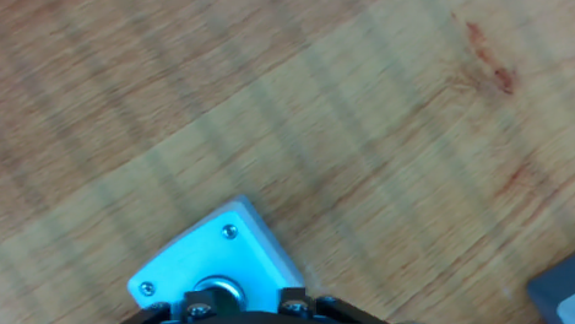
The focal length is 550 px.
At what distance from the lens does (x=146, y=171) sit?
355 millimetres

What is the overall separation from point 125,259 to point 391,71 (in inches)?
8.27

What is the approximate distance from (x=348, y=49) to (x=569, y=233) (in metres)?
0.18

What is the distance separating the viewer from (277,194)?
358mm

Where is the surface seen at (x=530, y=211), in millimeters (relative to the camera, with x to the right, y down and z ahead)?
(152, 31, 361)

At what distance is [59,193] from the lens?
1.165 feet

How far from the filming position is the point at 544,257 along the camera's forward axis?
0.36 metres

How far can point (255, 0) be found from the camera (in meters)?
0.35

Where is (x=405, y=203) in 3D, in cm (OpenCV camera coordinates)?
(7.5, 2.6, 36.0)

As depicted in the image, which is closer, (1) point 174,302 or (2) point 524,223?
(1) point 174,302

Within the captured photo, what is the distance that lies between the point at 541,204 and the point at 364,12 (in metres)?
0.16

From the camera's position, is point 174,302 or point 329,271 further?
point 329,271

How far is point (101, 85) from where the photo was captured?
0.35m

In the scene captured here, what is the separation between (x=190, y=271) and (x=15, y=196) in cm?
15.0

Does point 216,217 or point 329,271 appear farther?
point 329,271

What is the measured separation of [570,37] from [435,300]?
18.3 cm

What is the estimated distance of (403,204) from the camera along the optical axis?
36.0cm

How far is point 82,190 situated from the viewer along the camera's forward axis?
1.166 feet

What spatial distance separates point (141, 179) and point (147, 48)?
85 mm

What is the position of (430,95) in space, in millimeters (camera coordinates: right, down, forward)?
(90, -42, 355)

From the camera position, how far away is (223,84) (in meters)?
0.35
